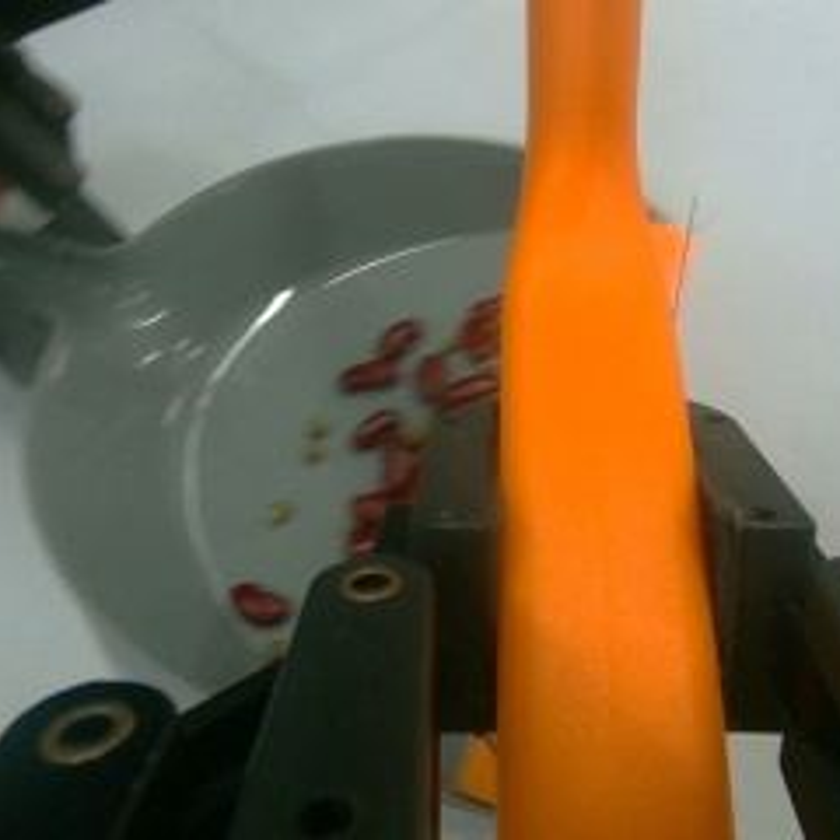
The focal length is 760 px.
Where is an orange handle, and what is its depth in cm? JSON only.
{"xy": [603, 435], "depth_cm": 9.0}
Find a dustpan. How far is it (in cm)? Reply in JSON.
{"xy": [155, 474], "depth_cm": 21.6}
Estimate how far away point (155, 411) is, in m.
0.226
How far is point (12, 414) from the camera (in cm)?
24.2
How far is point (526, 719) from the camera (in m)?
0.074
